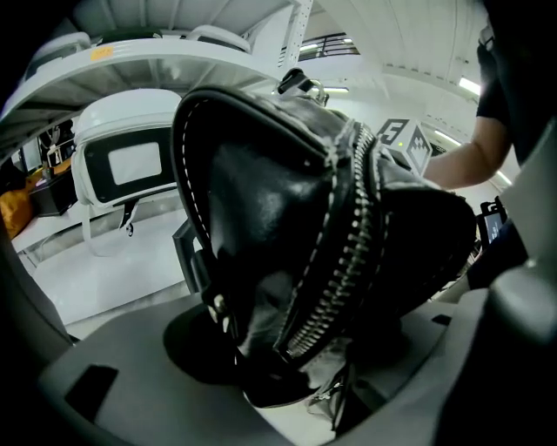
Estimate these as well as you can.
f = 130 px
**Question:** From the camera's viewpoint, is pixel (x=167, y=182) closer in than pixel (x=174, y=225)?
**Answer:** Yep.

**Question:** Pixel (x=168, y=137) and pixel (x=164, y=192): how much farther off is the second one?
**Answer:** About 2.4 in.

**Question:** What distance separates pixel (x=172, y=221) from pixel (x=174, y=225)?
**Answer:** About 1.8 in.

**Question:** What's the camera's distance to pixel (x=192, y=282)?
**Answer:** About 8.3 in.

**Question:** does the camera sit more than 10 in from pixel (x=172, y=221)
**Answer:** Yep.

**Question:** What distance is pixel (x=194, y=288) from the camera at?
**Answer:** About 8.5 in.

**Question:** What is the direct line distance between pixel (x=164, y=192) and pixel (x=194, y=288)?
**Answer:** About 10.2 in.

